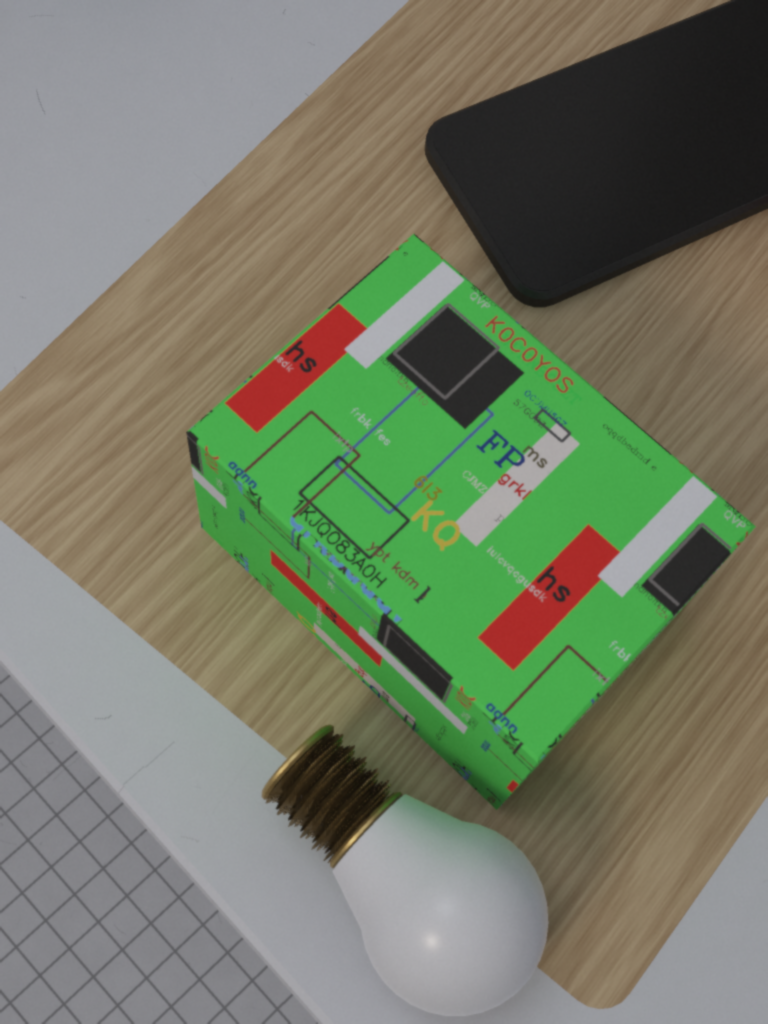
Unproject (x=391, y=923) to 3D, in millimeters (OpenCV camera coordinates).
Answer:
(2, 95, 324)

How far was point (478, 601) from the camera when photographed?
324 mm

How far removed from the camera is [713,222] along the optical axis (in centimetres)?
43.6

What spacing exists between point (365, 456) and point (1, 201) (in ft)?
0.56

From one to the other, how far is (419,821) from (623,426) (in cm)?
10.7

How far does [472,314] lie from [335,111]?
133mm

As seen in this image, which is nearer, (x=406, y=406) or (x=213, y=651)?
(x=406, y=406)

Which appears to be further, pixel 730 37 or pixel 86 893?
pixel 86 893

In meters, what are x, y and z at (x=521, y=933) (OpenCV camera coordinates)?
(0.032, 0.097, 0.323)

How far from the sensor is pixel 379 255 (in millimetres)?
432

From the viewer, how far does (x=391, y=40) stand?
0.46 metres

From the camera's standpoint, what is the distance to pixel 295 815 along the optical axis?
13.44 inches

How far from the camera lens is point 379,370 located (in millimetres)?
344

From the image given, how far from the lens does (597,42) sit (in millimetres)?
467

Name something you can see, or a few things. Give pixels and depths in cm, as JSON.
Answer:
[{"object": "box", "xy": [456, 514], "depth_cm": 33.1}]

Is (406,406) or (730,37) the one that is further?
(730,37)

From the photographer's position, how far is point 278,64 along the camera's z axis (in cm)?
45.6

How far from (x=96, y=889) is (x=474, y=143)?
28.80 inches
